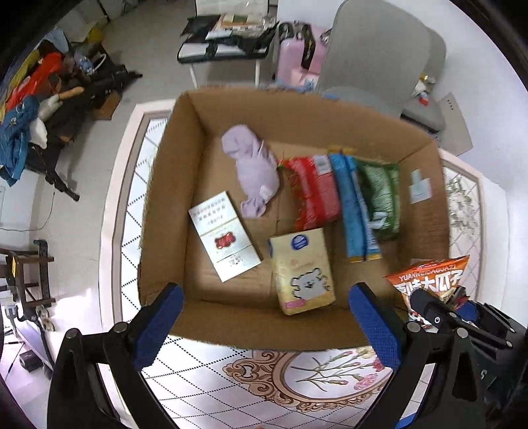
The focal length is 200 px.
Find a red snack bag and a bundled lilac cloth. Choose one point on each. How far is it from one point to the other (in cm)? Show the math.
Red snack bag: at (310, 176), depth ~ 25.4 cm
Bundled lilac cloth: at (257, 175), depth ~ 23.6 cm
Offset in the image plane ~ 6.8 cm
Depth offset = 25.4 - 23.6 = 1.8 cm
Total distance = sqrt(offset in the image plane**2 + depth offset**2) = sqrt(6.8**2 + 1.8**2) = 7.0 cm
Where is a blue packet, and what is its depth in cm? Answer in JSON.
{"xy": [373, 252], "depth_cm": 21.4}
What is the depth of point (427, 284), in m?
0.122
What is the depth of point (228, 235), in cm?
25.5
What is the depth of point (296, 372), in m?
0.260
